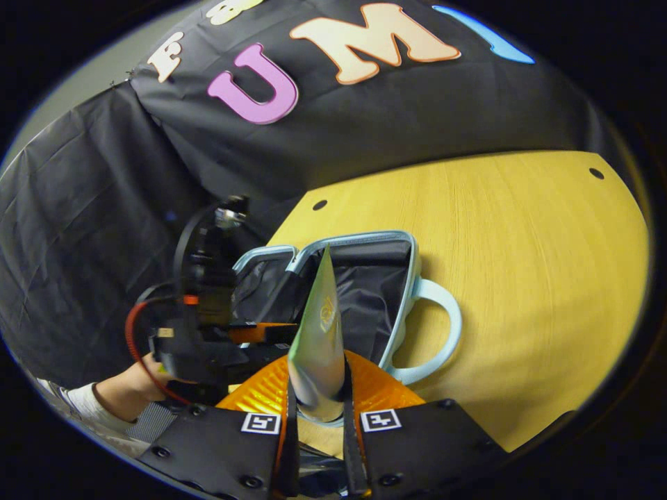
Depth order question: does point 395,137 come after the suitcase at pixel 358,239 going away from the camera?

yes

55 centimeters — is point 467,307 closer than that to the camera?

yes

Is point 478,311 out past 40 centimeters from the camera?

no

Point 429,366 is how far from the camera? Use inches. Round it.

9 inches

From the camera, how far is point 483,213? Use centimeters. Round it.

36 centimeters

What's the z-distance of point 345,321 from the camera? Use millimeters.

354 millimeters

